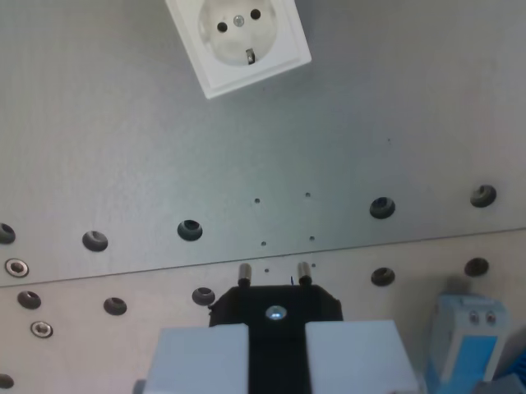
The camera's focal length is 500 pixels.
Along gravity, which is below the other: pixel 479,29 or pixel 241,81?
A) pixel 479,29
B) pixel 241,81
A)
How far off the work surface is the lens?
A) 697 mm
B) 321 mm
B)
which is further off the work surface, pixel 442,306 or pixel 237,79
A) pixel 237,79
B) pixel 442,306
A)
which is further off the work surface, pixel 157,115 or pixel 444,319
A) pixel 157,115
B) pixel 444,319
B)
